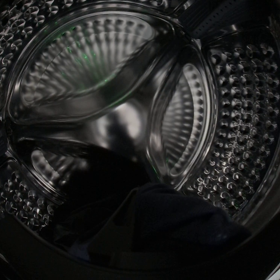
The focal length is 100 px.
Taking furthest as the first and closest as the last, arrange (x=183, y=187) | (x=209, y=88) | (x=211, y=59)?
(x=183, y=187)
(x=209, y=88)
(x=211, y=59)

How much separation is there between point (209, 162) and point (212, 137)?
0.074 meters

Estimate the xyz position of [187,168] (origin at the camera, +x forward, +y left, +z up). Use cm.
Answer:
(27.8, -14.8, -8.9)

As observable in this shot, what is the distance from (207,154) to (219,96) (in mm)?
168

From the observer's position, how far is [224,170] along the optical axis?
0.196m

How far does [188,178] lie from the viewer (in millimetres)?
273

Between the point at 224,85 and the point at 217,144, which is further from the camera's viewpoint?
the point at 217,144

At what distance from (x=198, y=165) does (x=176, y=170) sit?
75mm

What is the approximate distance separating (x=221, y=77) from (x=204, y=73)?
0.148 ft

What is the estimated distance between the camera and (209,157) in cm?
24.8

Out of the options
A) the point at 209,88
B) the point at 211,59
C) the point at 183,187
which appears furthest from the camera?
the point at 183,187

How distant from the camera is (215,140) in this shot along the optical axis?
23.6 centimetres

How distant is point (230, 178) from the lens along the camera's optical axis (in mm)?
174

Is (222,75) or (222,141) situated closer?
(222,75)

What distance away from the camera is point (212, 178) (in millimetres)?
219

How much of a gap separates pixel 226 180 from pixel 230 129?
13.1cm

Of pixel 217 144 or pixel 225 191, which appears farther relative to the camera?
pixel 217 144

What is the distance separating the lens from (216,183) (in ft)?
0.662

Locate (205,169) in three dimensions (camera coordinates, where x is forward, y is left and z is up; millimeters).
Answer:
(248, -191, -88)

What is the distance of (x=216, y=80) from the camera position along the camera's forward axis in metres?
0.186

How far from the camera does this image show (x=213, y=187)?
0.667 ft

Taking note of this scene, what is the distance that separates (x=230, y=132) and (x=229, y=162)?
0.260 ft

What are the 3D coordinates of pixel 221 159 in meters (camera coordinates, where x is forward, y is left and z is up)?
(0.210, -0.218, -0.055)
